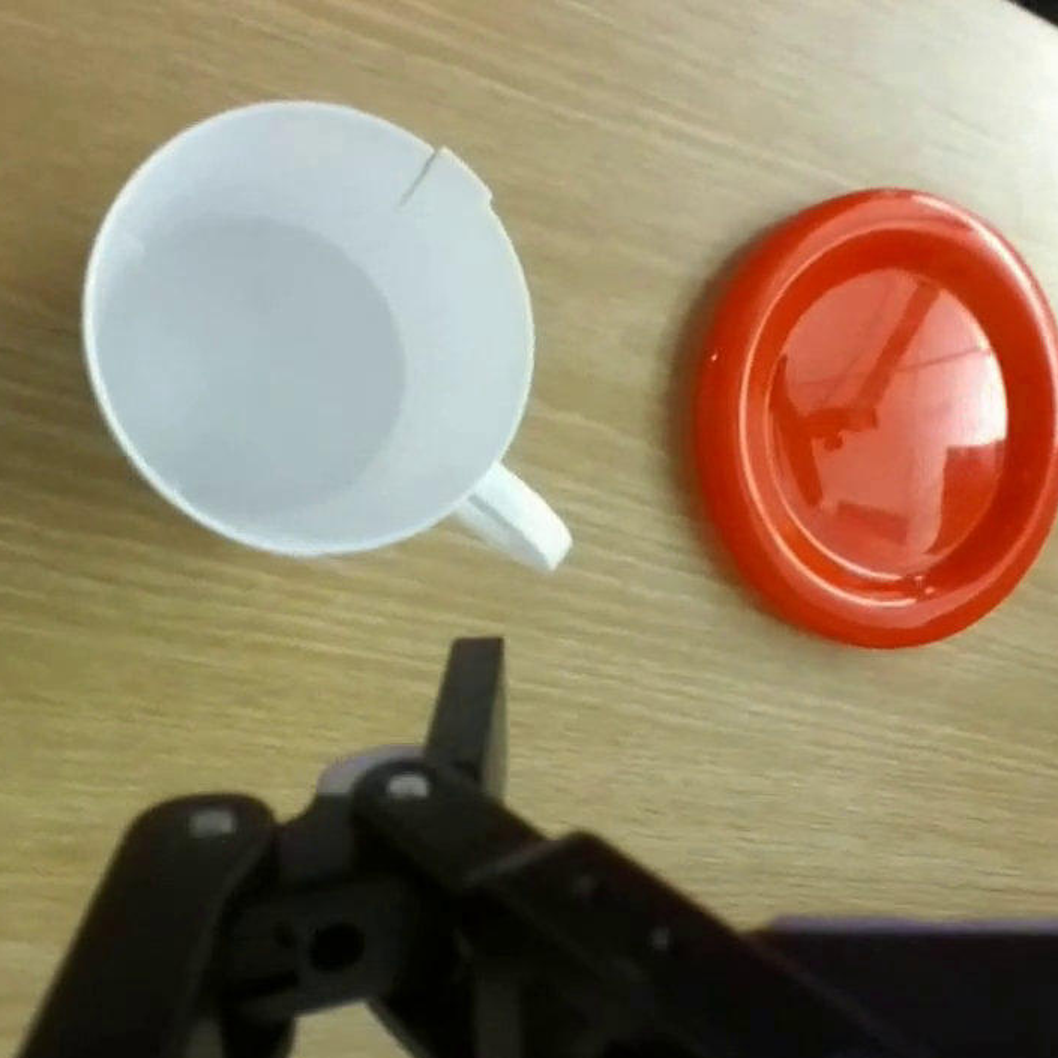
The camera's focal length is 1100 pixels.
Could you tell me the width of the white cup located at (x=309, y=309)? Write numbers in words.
seventy-two millimetres
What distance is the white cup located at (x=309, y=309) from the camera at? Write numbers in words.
two hundred forty-eight millimetres
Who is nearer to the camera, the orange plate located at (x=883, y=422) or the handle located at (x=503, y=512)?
the handle
